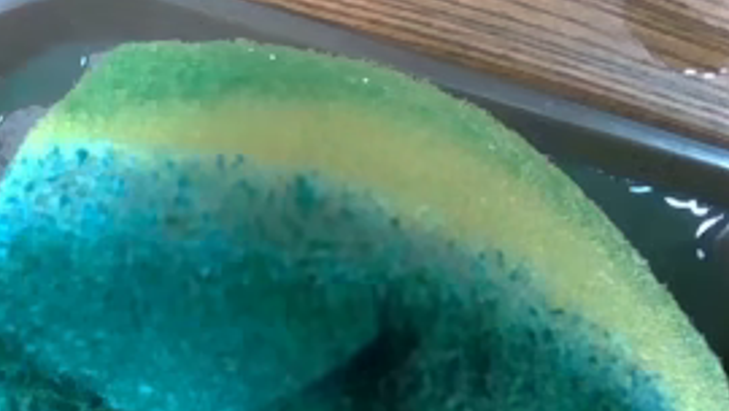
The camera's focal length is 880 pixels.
[request] Which sits further from the lens, pixel column 414, row 390 or pixel column 398, row 31?
[reply] pixel column 398, row 31
[request] What's the depth to pixel column 252, row 36 (centimeters)? Roughly is fine. Digits only.
[reply] 17
[request] More than 40 cm between the camera and pixel column 622, row 228? (yes/no)
[reply] No.
[request] Pixel column 163, row 255 — depth (centimeters)? Roughly is fine. Digits only.
[reply] 6
[request] Given 24 cm, is pixel column 147, row 12 nearer the camera than that? (yes/no)
[reply] Yes.
